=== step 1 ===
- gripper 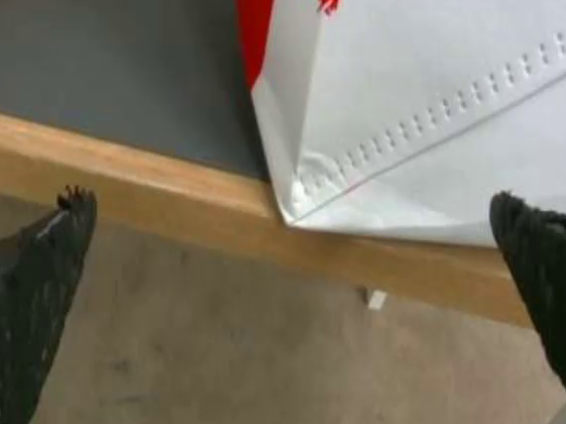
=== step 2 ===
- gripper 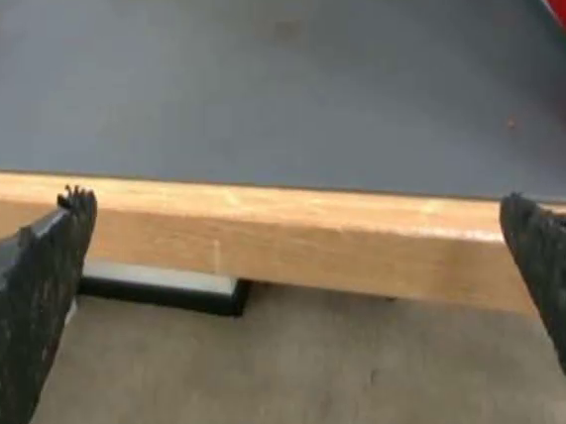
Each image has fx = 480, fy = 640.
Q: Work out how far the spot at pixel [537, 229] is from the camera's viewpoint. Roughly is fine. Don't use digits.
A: One hundred twelve millimetres
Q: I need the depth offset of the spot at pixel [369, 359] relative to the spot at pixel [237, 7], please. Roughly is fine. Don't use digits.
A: Seven hundred thirty-four millimetres
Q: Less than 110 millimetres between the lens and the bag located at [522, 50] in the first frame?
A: No
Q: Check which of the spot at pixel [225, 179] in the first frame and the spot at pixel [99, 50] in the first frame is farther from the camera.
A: The spot at pixel [99, 50] in the first frame
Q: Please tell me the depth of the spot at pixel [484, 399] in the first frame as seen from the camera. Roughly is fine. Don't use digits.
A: One thousand ninety-seven millimetres
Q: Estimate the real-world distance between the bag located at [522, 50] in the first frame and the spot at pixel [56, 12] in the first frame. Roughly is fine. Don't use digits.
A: Two hundred twenty-seven millimetres
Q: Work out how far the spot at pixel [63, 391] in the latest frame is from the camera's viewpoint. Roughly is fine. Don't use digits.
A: One thousand seventy-one millimetres
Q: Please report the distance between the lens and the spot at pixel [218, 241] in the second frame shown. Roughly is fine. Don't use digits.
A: One hundred eighty-four millimetres
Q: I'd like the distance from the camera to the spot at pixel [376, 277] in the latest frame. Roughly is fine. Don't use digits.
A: One hundred seventy-one millimetres
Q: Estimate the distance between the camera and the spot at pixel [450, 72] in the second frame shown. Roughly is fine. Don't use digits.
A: Two hundred thirty millimetres
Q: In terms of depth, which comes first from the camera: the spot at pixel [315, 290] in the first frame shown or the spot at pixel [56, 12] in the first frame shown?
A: The spot at pixel [56, 12] in the first frame shown
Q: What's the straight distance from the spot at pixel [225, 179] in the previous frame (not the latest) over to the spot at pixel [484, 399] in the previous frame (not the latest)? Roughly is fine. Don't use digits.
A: One thousand fifty-eight millimetres
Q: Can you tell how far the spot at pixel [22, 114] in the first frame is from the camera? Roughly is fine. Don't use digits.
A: Two hundred ten millimetres
